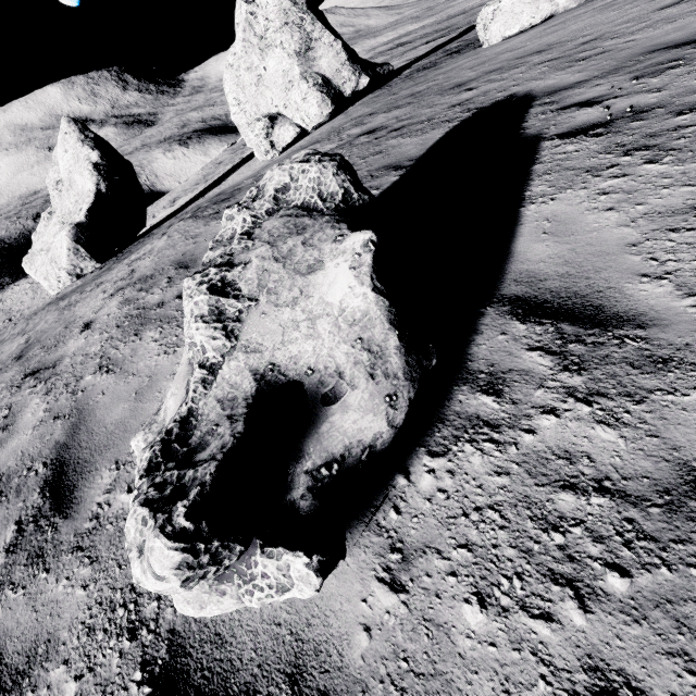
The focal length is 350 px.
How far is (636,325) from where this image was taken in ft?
6.57

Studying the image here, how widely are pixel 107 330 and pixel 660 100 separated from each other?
761 centimetres

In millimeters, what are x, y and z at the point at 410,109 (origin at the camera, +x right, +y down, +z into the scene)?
(1565, -5975, 8711)

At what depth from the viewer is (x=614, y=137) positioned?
3604mm

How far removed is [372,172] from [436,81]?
24.1 ft

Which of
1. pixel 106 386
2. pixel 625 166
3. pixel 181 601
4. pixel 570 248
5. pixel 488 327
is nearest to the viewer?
pixel 181 601

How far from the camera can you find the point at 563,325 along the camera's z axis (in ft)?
7.18

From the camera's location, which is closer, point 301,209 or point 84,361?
point 301,209

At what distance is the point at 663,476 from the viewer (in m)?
1.47

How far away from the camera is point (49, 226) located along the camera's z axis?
1714 centimetres

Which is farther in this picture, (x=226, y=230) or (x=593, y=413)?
(x=226, y=230)

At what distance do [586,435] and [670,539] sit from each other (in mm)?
483

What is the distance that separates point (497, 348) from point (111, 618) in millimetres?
2759

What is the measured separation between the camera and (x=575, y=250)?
262cm

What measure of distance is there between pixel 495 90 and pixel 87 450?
8818 mm

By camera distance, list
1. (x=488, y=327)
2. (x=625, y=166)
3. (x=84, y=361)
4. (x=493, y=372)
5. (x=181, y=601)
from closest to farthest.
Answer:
(x=181, y=601) < (x=493, y=372) < (x=488, y=327) < (x=625, y=166) < (x=84, y=361)

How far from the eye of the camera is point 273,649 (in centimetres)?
155

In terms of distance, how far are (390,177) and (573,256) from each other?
3509 millimetres

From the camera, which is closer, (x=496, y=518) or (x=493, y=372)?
(x=496, y=518)

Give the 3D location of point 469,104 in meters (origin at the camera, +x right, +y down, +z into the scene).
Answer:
(2.38, -4.77, 6.82)

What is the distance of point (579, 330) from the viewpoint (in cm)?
212

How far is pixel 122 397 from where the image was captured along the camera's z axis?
142 inches

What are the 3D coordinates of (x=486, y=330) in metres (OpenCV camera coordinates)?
(0.96, -0.12, 2.40)
